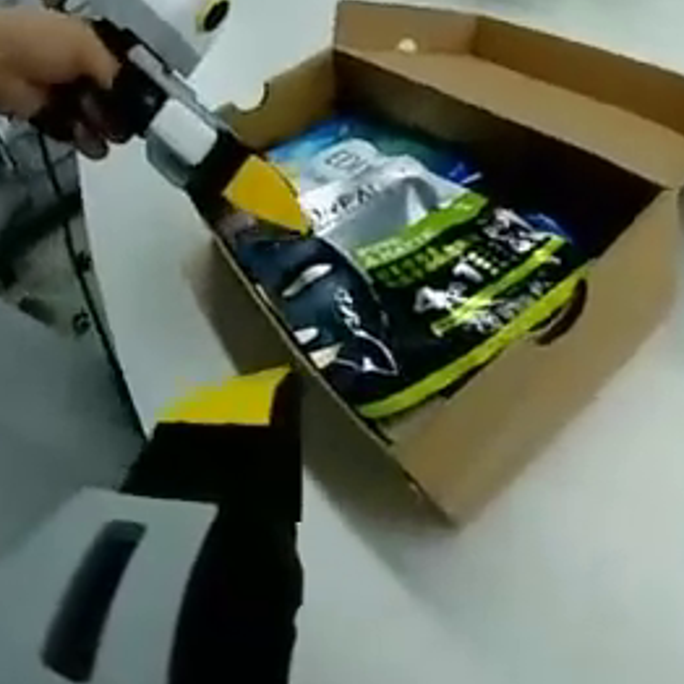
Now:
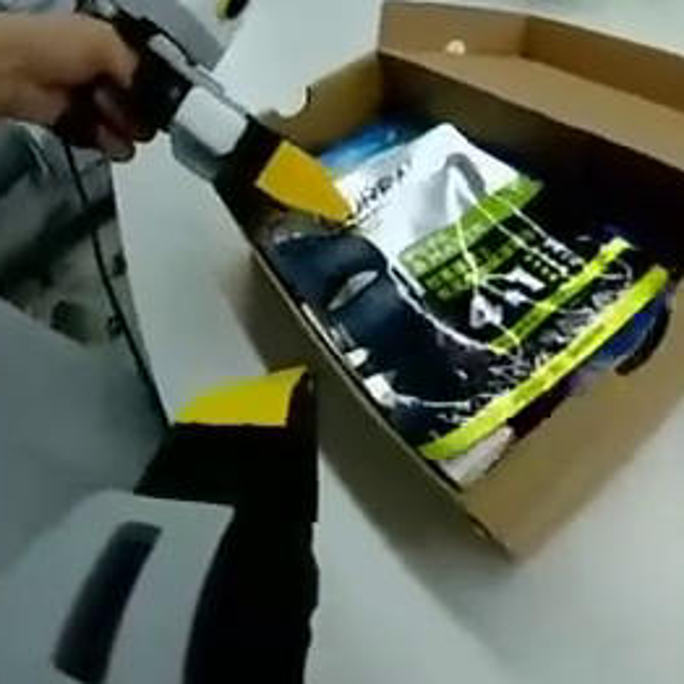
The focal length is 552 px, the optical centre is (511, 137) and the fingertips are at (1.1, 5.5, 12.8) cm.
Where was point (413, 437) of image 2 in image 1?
[353, 399]
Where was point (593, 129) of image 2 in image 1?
[534, 124]
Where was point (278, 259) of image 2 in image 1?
[239, 249]
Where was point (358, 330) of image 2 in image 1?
[310, 312]
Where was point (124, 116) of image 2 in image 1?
[101, 116]
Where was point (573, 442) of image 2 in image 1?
[500, 406]
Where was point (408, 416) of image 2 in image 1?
[347, 378]
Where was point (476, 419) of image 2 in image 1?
[412, 389]
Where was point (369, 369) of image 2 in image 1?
[317, 344]
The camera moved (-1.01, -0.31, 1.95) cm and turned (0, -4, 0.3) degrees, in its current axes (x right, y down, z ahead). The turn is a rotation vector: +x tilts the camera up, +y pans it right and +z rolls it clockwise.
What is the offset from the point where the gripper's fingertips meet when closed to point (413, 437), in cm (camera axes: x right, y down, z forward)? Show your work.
Same point in image 1: (353, 399)
Lens distortion: too large to triangulate
Depth ~ 16.3 cm
Right of the camera ~ -3.3 cm
Down from the camera ~ 10.0 cm
From the fingertips = (right, down, depth) - fingertips = (-3.3, 10.0, 16.3) - (1.1, 5.5, 12.8) = (-4.4, 4.5, 3.5) cm
Between the fingers? no
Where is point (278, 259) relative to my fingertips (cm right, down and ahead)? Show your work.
Same point in image 1: (239, 249)
Lens distortion: too large to triangulate
Depth ~ 24.6 cm
Right of the camera ~ -11.3 cm
Down from the camera ~ 5.9 cm
From the fingertips = (right, down, depth) - fingertips = (-11.3, 5.9, 24.6) - (1.1, 5.5, 12.8) = (-12.4, 0.4, 11.8) cm
Between the fingers? no
